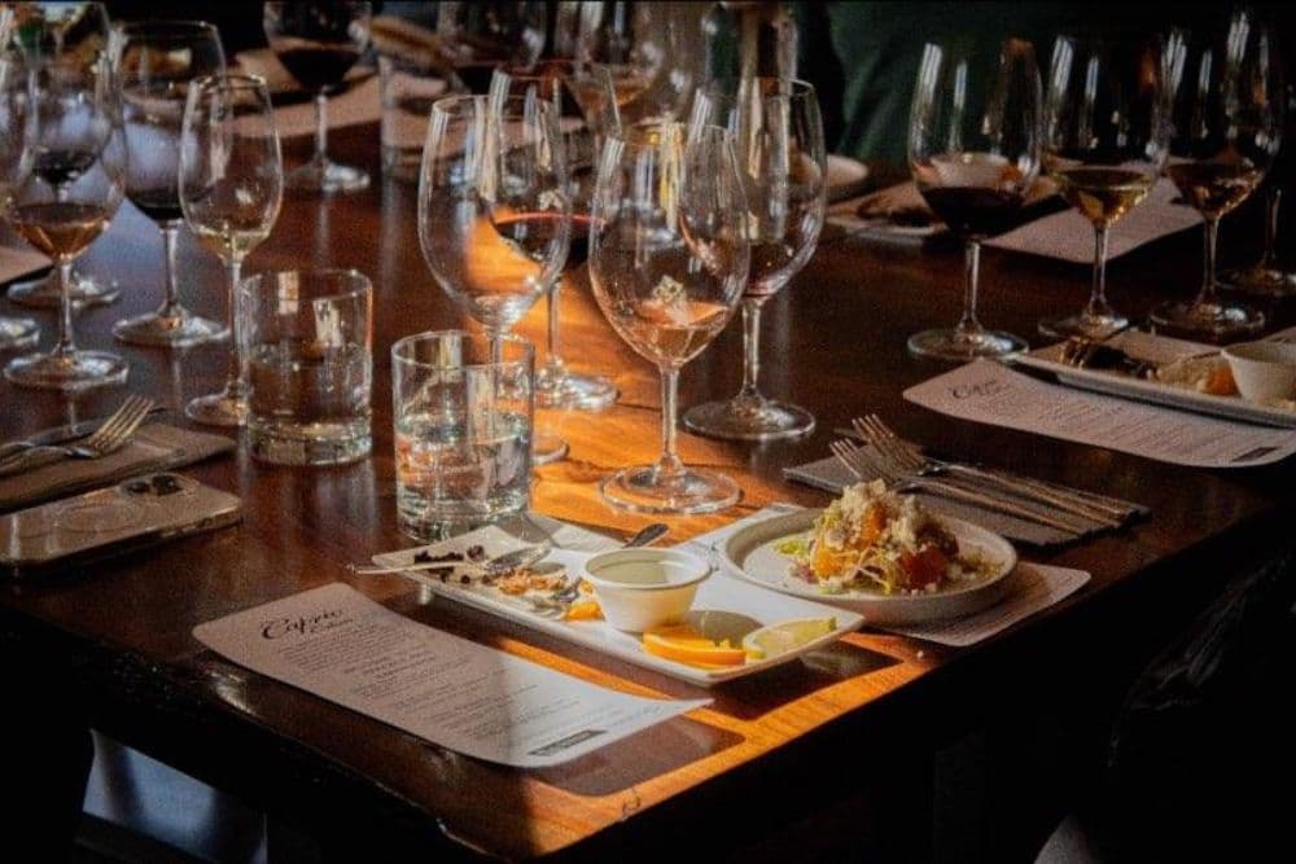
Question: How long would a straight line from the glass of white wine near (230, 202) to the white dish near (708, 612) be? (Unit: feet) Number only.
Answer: 1.7

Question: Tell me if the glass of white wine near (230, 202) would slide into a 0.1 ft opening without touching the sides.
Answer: No.

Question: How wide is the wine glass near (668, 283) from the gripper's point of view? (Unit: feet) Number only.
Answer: 0.3

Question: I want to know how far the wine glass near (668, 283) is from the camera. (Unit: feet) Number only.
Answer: 5.7

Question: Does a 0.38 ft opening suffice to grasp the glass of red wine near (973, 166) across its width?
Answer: Yes.

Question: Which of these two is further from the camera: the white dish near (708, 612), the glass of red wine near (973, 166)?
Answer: glass of red wine

